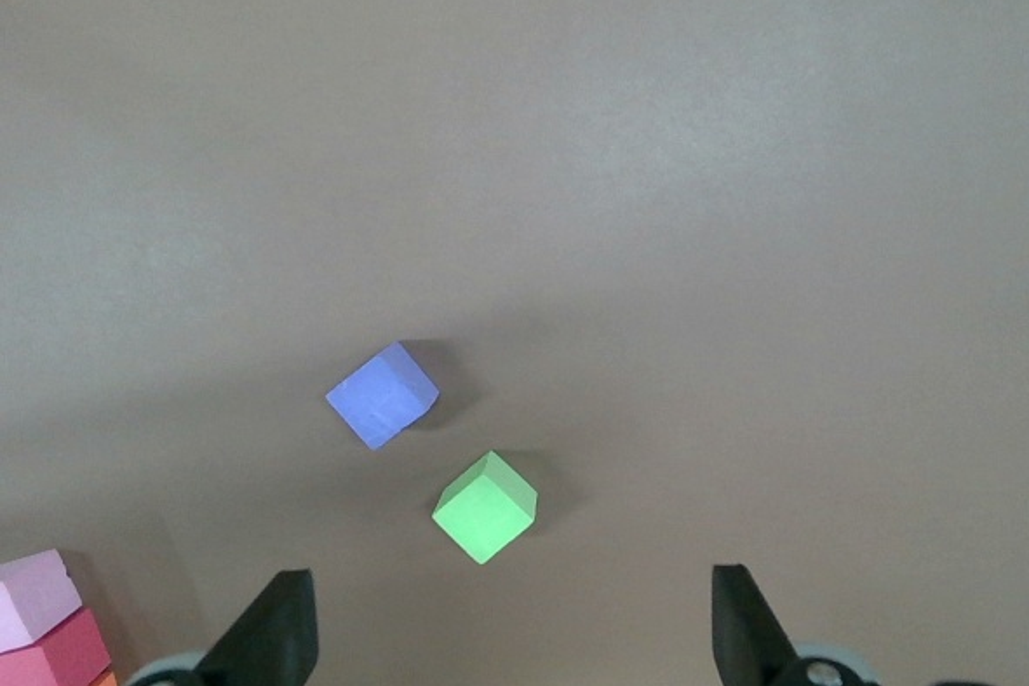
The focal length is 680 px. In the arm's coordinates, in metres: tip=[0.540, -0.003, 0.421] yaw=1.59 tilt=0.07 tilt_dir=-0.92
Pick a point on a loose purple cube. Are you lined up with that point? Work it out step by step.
Loose purple cube: at (383, 394)
Where the gripper would land: (571, 322)
Offset right in the image: about -0.148 m
Offset up in the image: about -0.048 m
Image right, in the arm's axes = (cos(yaw), sin(yaw)) = (cos(1.59), sin(1.59)) = (-0.019, 1.000)
Image up, in the arm's axes = (-sin(yaw), cos(yaw)) = (-1.000, -0.019)
Move = offset right * image right + offset up * image up = -0.148 * (-0.019, 1.000) + (-0.048) * (-1.000, -0.019) = (0.051, -0.147) m
Target = tip + move = (0.540, -0.003) + (0.051, -0.147) = (0.591, -0.150) m
Distance to move = sqrt(0.051^2 + (-0.147)^2) = 0.156 m
Lined up (within 0.02 m)? 0.156 >= 0.02, so no
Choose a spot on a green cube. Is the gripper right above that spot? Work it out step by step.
Green cube: at (486, 505)
Where the gripper would land: (571, 322)
Offset right in the image: about -0.069 m
Offset up in the image: about -0.143 m
Image right, in the arm's axes = (cos(yaw), sin(yaw)) = (cos(1.59), sin(1.59)) = (-0.019, 1.000)
Image up, in the arm's axes = (-sin(yaw), cos(yaw)) = (-1.000, -0.019)
Move = offset right * image right + offset up * image up = -0.069 * (-0.019, 1.000) + (-0.143) * (-1.000, -0.019) = (0.144, -0.066) m
Target = tip + move = (0.540, -0.003) + (0.144, -0.066) = (0.684, -0.069) m
Distance to move = sqrt(0.144^2 + (-0.066)^2) = 0.158 m
Lined up (within 0.02 m)? 0.158 >= 0.02, so no
